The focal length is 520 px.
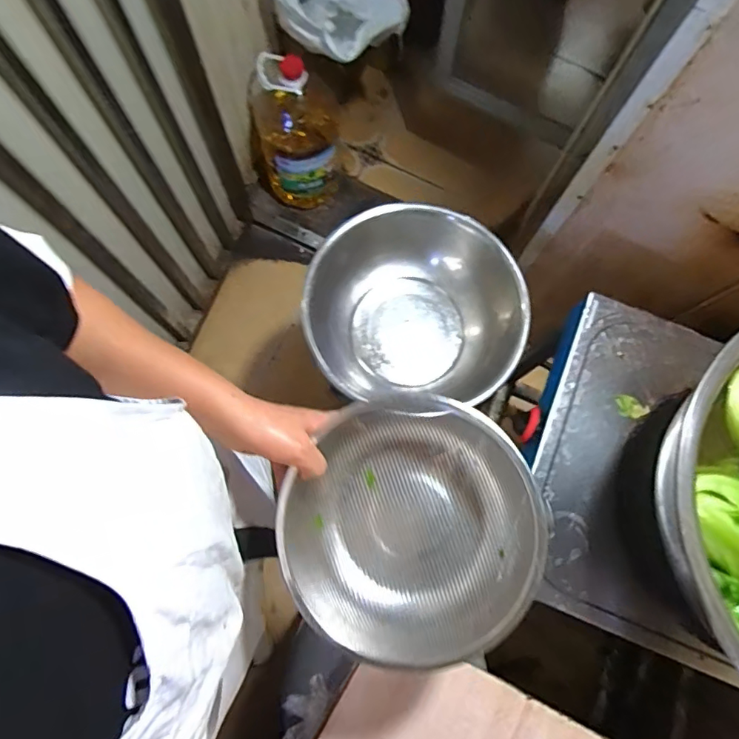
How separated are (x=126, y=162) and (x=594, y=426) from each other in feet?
2.86

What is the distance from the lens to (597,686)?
1.20m

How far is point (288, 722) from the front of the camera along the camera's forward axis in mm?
651

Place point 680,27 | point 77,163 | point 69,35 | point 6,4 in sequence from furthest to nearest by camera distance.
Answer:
point 77,163, point 69,35, point 6,4, point 680,27

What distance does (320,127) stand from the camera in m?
1.34

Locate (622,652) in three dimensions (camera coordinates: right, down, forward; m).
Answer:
(0.605, 0.677, 1.238)

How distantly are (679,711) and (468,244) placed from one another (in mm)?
1042

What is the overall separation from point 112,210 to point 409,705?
0.89 metres

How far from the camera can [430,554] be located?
0.50 meters

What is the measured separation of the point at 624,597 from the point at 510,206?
42.19 inches

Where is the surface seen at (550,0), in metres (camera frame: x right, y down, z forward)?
(0.600, -1.222, 1.714)

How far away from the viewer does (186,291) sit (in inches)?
47.56

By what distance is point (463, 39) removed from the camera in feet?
5.36

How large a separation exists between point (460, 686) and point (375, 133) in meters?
1.45

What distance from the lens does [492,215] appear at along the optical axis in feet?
4.92

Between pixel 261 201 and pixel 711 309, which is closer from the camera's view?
pixel 711 309

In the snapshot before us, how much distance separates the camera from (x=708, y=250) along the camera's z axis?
31.02 inches

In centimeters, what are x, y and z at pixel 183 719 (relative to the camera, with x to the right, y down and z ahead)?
(-9.9, 18.7, 27.6)

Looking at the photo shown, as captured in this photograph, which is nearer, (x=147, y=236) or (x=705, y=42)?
(x=705, y=42)

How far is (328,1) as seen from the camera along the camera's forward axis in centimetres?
105.8

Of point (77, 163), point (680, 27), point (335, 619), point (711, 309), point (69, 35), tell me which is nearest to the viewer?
point (335, 619)

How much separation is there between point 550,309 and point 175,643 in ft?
3.12

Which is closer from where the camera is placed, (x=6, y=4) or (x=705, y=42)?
(x=705, y=42)
